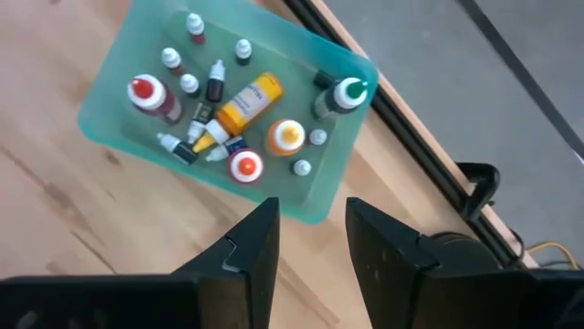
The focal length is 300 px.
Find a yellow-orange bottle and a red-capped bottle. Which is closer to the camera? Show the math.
Yellow-orange bottle: pixel (262, 92), depth: about 33.1 cm
Red-capped bottle: pixel (152, 99), depth: about 24.9 cm
Compare the depths: 24.9 < 33.1
Closer: red-capped bottle
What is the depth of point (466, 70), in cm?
140.4
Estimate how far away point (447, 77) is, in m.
1.379
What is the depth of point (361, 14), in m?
1.302
